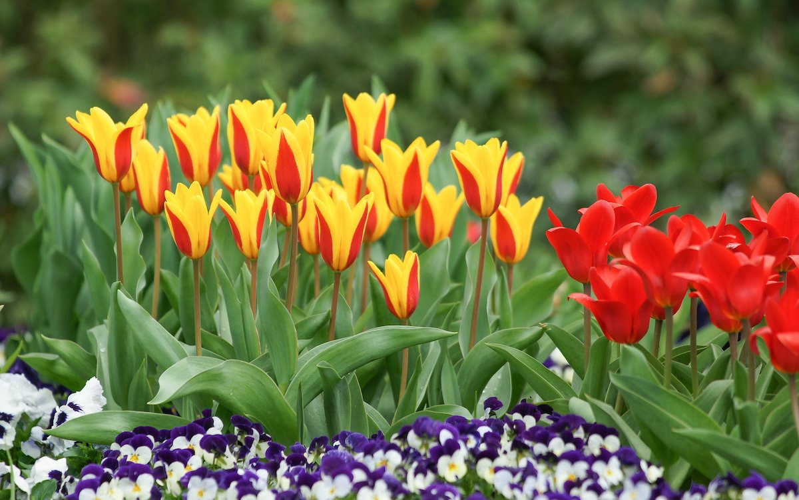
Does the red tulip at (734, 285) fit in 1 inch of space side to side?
no
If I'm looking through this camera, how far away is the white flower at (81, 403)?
The estimated depth of the white flower at (81, 403) from the camera is 40.5 inches.
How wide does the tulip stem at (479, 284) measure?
The tulip stem at (479, 284) is roughly 0.2 inches across.
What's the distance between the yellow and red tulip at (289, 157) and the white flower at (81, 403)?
The white flower at (81, 403) lies at a distance from the yellow and red tulip at (289, 157) of about 9.8 inches.
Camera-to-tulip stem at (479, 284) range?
As far as I can tell, the tulip stem at (479, 284) is 41.6 inches from the camera.
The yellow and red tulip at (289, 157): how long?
Physically, the yellow and red tulip at (289, 157) is about 2.5 inches in length.
